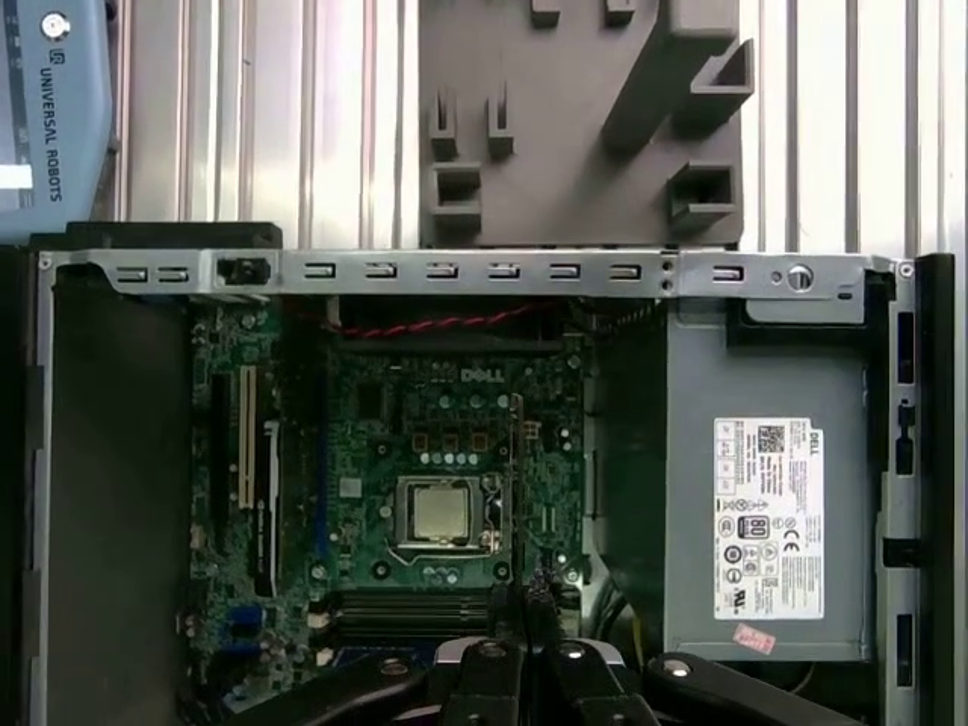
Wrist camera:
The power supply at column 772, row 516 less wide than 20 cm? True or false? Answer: true
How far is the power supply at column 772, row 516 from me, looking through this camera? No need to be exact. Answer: 23 cm
